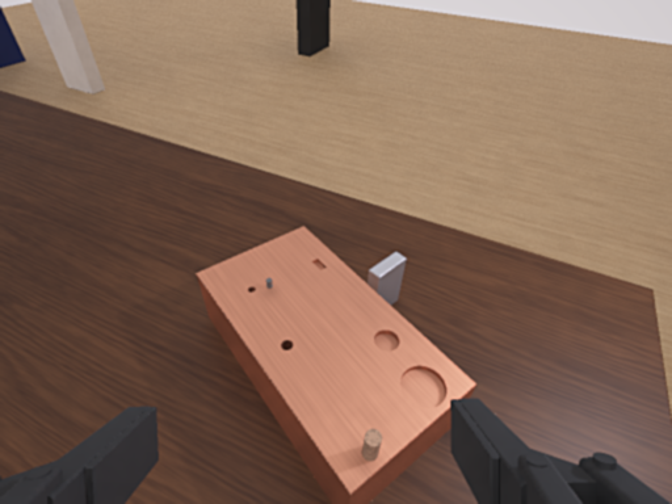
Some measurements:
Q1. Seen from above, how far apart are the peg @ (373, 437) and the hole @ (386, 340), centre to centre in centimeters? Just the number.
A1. 8.0

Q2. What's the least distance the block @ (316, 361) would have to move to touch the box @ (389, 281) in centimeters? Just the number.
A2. 1.3

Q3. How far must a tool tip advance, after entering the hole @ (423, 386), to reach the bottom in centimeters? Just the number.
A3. 0.5

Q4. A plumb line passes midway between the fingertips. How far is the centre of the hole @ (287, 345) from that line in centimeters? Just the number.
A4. 10.8

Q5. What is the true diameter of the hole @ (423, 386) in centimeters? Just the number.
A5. 3.0

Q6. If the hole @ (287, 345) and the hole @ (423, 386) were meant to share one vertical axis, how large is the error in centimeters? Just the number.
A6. 9.7

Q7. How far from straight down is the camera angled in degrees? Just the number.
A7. 47

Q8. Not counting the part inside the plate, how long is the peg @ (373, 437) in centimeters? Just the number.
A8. 2.1

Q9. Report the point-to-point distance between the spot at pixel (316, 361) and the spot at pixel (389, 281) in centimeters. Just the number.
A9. 11.2

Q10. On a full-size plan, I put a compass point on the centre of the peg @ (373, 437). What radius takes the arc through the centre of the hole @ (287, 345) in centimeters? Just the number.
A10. 9.0

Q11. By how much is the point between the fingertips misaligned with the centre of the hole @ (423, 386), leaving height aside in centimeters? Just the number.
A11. 10.5

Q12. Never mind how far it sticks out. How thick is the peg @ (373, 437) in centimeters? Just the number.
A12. 1.0

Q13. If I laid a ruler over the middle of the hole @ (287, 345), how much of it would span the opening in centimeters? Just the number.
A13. 0.9

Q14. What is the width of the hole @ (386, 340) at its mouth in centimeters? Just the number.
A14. 1.9

